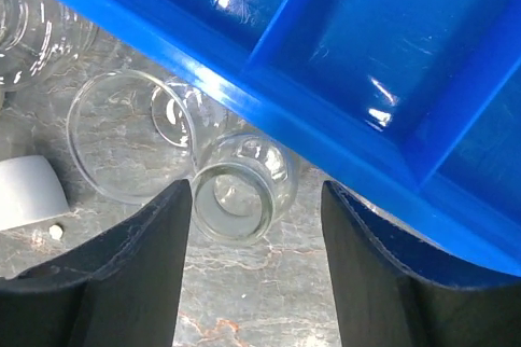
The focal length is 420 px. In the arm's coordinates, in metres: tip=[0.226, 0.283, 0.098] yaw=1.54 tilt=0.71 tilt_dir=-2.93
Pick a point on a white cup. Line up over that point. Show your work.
White cup: pixel (23, 194)
Spot straight below the gripper: (261, 182)
Offset right in the picture ≈ -0.143 m
Offset up in the picture ≈ -0.027 m
Picture right, in the arm's axes = (cos(yaw), sin(yaw)) = (cos(1.54), sin(1.54)) = (0.031, 1.000)
Picture up, in the arm's axes = (-sin(yaw), cos(yaw)) = (-1.000, 0.031)
Move = offset right * picture right + offset up * picture up = -0.143 * (0.031, 1.000) + (-0.027) * (-1.000, 0.031) = (0.023, -0.144) m
Target = tip + move = (0.226, 0.283) + (0.023, -0.144) = (0.249, 0.139) m
Distance to move = sqrt(0.023^2 + (-0.144)^2) = 0.146 m
Lined up before moving (within 0.02 m)? 0.146 >= 0.02, so no
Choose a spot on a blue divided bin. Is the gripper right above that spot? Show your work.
Blue divided bin: pixel (406, 25)
Spot straight below the gripper: (261, 182)
Offset right in the picture ≈ 0.058 m
Offset up in the picture ≈ 0.061 m
Picture right, in the arm's axes = (cos(yaw), sin(yaw)) = (cos(1.54), sin(1.54)) = (0.031, 1.000)
Picture up, in the arm's axes = (-sin(yaw), cos(yaw)) = (-1.000, 0.031)
Move = offset right * picture right + offset up * picture up = 0.058 * (0.031, 1.000) + 0.061 * (-1.000, 0.031) = (-0.059, 0.060) m
Target = tip + move = (0.226, 0.283) + (-0.059, 0.060) = (0.167, 0.343) m
Distance to move = sqrt((-0.059)^2 + 0.060^2) = 0.084 m
Lined up (within 0.02 m)? 0.084 >= 0.02, so no
